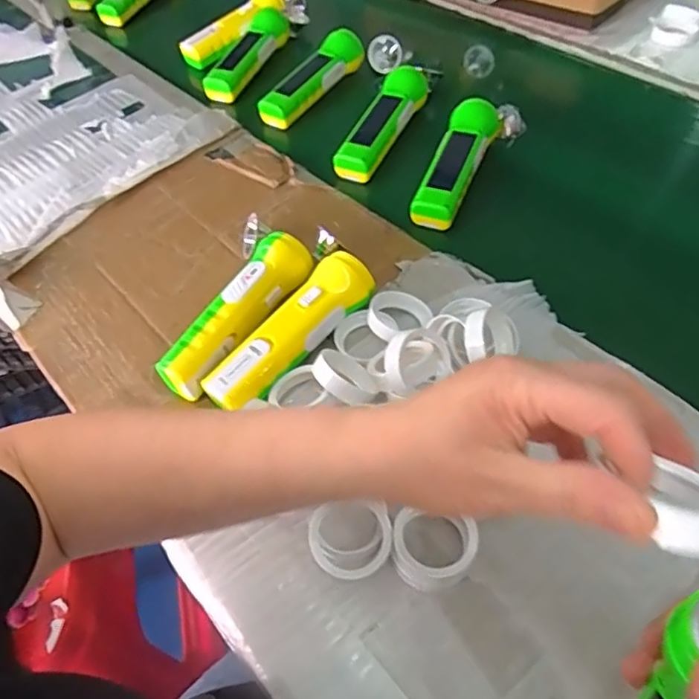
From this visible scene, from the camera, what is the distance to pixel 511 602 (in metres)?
0.368

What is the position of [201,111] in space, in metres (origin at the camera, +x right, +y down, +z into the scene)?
(-0.174, -0.278, 0.688)

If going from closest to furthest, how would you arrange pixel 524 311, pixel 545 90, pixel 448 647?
pixel 448 647
pixel 524 311
pixel 545 90

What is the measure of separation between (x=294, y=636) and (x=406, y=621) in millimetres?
70

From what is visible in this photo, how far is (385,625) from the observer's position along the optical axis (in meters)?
0.364

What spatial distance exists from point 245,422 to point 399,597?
0.168 m

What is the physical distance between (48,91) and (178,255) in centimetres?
35.7

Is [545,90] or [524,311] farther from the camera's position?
[545,90]

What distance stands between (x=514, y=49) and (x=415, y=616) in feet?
2.300

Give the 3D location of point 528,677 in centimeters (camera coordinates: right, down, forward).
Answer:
(10.4, 19.2, 34.3)

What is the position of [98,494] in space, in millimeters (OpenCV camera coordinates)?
(-126, 73, 294)

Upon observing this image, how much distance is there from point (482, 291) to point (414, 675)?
0.300m

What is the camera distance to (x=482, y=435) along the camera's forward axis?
236 millimetres

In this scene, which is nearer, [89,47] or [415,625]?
[415,625]

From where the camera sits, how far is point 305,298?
0.476m

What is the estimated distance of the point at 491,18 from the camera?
2.409ft

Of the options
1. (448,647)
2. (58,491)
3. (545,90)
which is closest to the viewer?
(58,491)

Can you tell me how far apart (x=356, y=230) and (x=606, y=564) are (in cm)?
35.5

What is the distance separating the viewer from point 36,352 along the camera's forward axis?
0.519 m

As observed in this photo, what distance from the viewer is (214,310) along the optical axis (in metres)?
0.476

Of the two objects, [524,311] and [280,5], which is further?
[280,5]

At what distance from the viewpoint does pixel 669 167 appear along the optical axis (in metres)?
0.611

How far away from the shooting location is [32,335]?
52.6 cm
